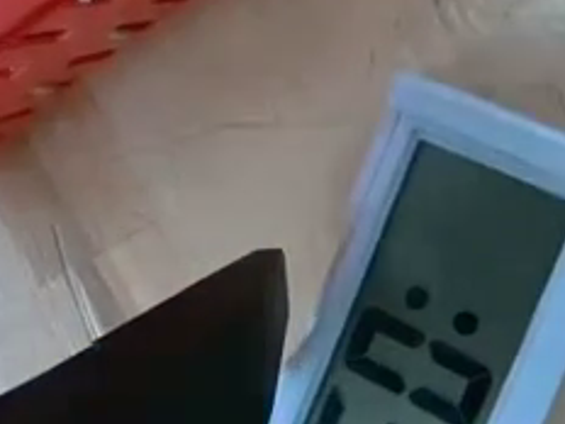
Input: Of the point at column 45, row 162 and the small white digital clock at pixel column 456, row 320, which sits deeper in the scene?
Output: the point at column 45, row 162
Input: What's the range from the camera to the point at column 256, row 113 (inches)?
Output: 4.2 in
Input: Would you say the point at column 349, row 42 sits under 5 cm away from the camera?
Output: no
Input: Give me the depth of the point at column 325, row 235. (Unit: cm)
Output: 10.6 cm
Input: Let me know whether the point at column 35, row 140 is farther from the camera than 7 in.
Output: no
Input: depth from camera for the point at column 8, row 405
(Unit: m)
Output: 0.070 m
